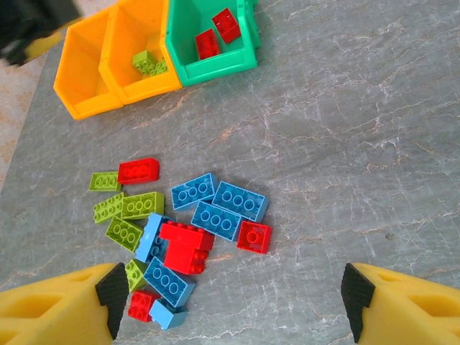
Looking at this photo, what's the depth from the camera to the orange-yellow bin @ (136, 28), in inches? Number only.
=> 20.5
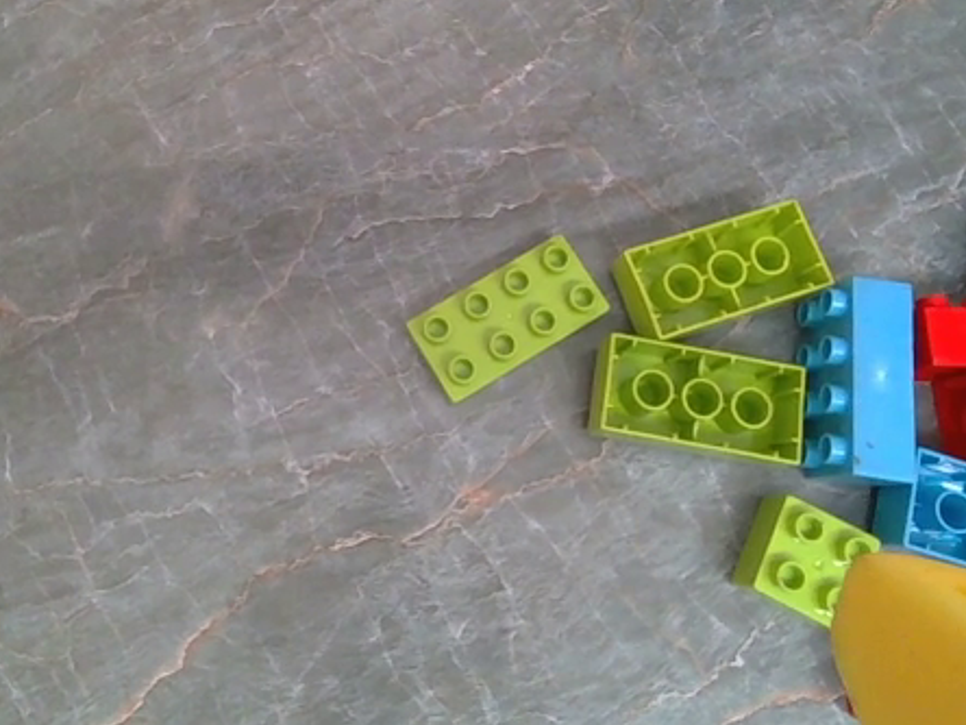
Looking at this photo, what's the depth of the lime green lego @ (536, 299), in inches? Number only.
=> 11.5
